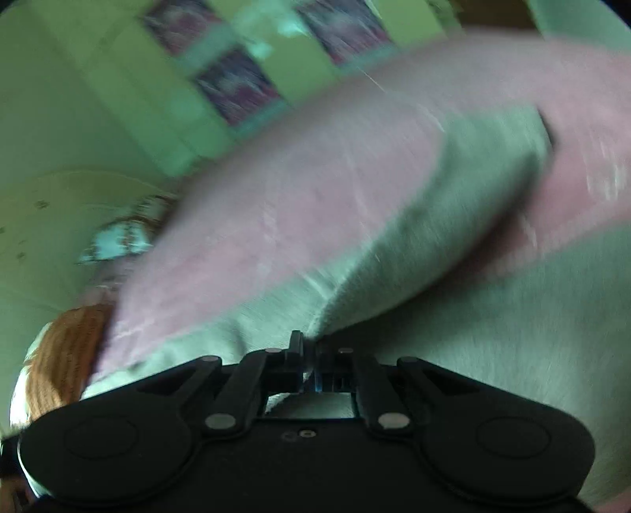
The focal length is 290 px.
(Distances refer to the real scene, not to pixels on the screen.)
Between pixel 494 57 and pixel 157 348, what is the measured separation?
0.90 m

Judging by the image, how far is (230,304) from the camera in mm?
385

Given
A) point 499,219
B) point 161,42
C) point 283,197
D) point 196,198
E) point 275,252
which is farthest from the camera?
point 161,42

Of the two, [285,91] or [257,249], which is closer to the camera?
[257,249]

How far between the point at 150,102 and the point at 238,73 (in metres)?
0.66

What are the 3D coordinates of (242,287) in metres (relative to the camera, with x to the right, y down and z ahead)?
(-0.093, 0.022, 0.394)

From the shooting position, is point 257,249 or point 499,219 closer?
point 499,219

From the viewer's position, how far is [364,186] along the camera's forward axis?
37.9 cm

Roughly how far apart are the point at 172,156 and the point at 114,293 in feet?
4.69

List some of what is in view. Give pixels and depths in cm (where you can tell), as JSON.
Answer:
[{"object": "pants", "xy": [454, 221]}, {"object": "sheet", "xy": [295, 190], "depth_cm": 49.3}]

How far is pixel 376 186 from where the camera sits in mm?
364

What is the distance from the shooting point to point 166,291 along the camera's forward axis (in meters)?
0.56

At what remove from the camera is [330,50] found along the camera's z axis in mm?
1385

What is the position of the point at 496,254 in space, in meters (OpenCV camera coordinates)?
(0.147, -0.013, 0.198)

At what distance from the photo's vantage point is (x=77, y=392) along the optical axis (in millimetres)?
498

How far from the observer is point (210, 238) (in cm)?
58.3

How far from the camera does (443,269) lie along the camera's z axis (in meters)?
0.20

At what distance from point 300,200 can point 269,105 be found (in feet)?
4.99
